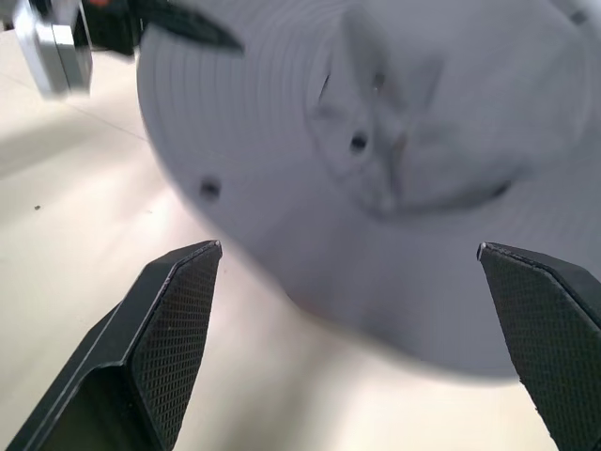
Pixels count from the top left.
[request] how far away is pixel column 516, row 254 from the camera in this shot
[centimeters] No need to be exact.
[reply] 9 centimeters.
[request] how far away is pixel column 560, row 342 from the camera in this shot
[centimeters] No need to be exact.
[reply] 7 centimeters.
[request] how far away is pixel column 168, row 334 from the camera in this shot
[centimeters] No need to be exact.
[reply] 7 centimeters.
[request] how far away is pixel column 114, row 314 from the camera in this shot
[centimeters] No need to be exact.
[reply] 7 centimeters.
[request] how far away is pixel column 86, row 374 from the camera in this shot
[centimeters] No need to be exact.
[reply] 5 centimeters.
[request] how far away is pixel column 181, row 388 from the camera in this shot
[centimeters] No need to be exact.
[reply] 7 centimeters.
